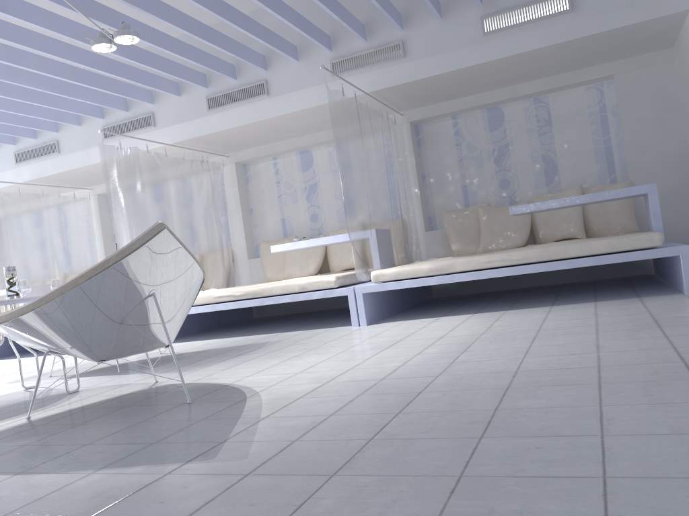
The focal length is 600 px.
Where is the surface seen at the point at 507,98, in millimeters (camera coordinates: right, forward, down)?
(1621, 5929, -1588)

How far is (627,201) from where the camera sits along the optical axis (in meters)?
5.46

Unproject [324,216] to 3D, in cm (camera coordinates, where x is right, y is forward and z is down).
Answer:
(-23, 697, -48)

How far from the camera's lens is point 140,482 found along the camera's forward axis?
150 cm

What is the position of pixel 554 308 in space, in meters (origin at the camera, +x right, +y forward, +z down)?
(1.36, 3.87, 0.33)

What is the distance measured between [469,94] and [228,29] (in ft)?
8.20

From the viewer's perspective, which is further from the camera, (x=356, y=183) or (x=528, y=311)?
(x=356, y=183)

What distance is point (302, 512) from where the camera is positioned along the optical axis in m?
1.17

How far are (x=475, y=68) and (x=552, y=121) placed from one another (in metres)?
1.27

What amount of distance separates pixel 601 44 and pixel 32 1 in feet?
15.8

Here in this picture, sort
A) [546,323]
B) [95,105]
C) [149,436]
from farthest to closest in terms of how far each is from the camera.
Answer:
[95,105] → [546,323] → [149,436]

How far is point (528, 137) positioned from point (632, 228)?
4.53 ft

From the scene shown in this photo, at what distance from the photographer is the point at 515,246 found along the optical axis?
5668 millimetres

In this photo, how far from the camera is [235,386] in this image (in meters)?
2.67

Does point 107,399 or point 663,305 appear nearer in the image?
point 107,399

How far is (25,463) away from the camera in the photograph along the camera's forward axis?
6.05 ft

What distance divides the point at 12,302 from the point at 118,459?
1.58 m

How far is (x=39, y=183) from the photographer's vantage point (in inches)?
290

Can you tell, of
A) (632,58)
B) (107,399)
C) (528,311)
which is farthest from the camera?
(632,58)

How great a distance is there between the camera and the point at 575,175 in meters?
5.90

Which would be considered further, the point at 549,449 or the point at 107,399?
the point at 107,399

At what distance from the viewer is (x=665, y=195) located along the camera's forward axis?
5431mm

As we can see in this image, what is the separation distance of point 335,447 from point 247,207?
595 cm
